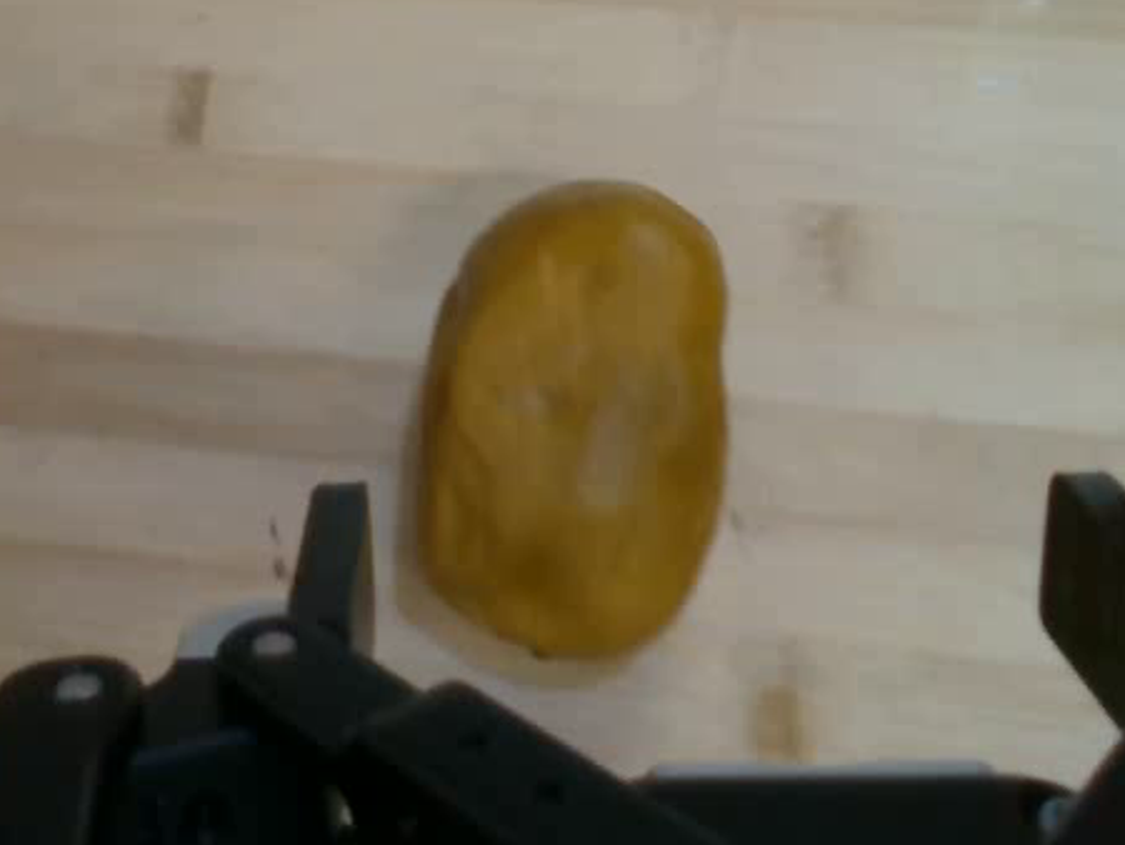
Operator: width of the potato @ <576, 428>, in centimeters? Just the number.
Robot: 5.6
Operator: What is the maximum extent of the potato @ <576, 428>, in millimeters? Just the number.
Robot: 90
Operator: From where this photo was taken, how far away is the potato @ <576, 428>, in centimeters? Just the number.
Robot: 27.2
